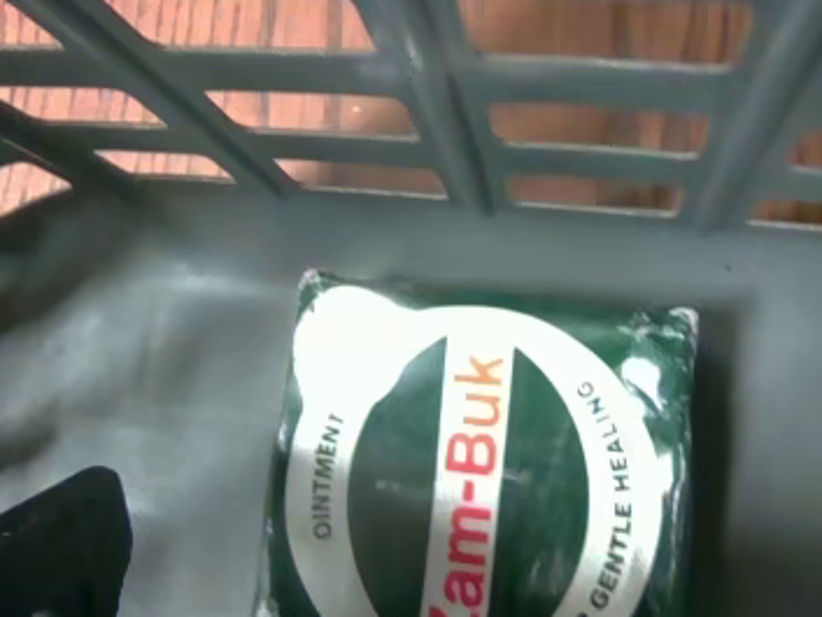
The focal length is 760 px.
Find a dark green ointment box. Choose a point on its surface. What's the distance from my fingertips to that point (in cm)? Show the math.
Where the fingertips would meet: pixel (483, 515), depth ≈ 9.5 cm
Dark green ointment box: pixel (476, 504), depth ≈ 11.0 cm
Forward = object depth - fingertip depth = 11.0 - 9.5 = 1.5 cm
Right of the fingertips ≈ -0.1 cm
Down from the fingertips ≈ 0.4 cm
Straight-line distance = √(forward² + right² + down²) = √(1.5² + (-0.1)² + 0.4²) = 1.6 cm
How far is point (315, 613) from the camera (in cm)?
11.1
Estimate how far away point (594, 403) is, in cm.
11.0
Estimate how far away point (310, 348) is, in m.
0.116
